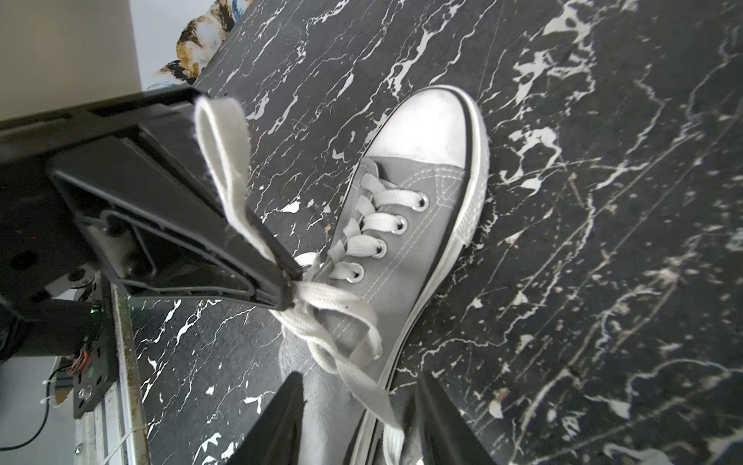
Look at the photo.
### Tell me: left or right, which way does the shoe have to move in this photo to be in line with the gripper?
Left

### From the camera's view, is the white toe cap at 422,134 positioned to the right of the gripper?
Yes

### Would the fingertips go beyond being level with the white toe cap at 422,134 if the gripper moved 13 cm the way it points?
Yes

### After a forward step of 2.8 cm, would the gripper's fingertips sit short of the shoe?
Yes

